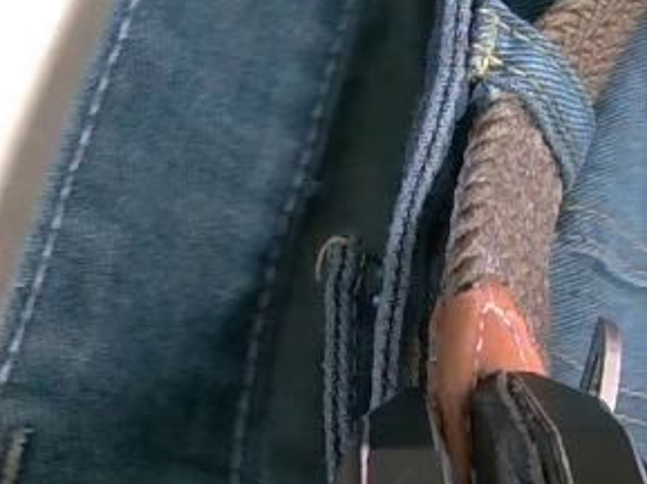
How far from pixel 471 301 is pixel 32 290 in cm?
6.6

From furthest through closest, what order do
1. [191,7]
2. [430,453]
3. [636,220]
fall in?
[636,220]
[191,7]
[430,453]

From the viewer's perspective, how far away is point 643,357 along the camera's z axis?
18.2cm

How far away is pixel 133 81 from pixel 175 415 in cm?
5.2

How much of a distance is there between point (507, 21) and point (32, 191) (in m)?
0.08

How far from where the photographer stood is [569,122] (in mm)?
132

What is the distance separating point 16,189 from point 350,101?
2.22 inches

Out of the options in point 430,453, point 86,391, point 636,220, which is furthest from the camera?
point 636,220

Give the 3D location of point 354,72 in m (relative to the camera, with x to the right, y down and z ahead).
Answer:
(0.006, -0.029, 0.160)

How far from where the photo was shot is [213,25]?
0.15 meters

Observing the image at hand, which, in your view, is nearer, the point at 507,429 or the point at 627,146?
the point at 507,429

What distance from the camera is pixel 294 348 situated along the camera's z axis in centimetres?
13.9

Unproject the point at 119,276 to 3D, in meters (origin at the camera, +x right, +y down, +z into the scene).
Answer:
(-0.030, 0.005, 0.134)

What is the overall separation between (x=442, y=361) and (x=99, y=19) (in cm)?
9.5

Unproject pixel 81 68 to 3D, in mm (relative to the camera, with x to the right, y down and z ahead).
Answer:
(-39, -28, 153)

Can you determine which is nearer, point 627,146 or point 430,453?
point 430,453

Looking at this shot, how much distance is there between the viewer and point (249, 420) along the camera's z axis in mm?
135

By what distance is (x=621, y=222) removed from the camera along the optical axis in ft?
0.62

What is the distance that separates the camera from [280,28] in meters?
0.15

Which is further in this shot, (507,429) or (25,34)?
(25,34)

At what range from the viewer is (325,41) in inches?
6.24

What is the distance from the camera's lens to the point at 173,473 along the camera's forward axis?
0.418 feet
